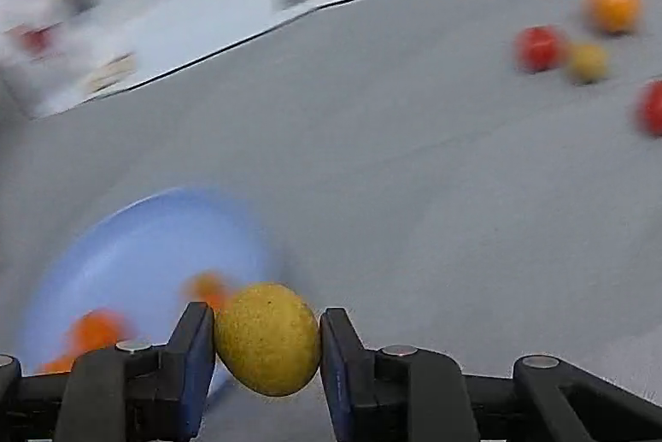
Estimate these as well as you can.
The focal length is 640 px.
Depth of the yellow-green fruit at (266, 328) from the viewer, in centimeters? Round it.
13 centimeters.
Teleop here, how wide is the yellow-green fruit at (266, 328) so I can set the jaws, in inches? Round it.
1 inch.
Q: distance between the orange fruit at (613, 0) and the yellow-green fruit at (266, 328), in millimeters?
370 millimeters.
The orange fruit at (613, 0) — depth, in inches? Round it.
15 inches.
